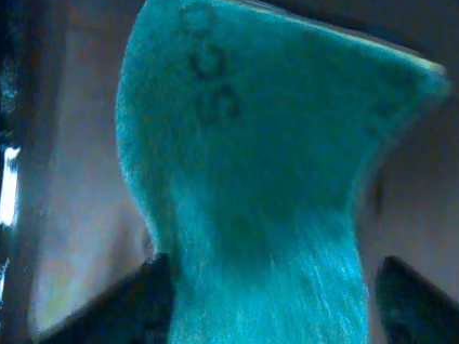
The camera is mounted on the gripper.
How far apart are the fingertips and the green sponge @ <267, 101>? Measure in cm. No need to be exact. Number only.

5

